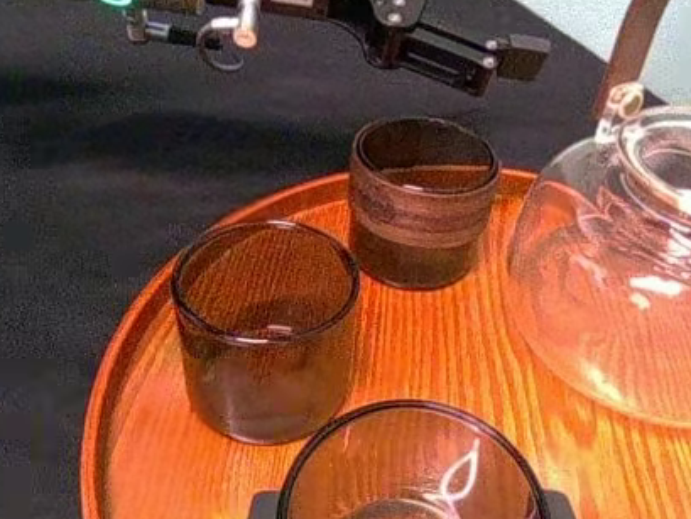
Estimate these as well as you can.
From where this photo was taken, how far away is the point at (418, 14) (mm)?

284mm

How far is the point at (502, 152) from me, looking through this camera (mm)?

448mm

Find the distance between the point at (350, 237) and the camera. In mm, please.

338mm

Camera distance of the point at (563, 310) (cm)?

26.2cm

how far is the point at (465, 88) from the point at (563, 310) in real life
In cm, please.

10.5cm

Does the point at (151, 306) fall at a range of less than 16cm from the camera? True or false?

false

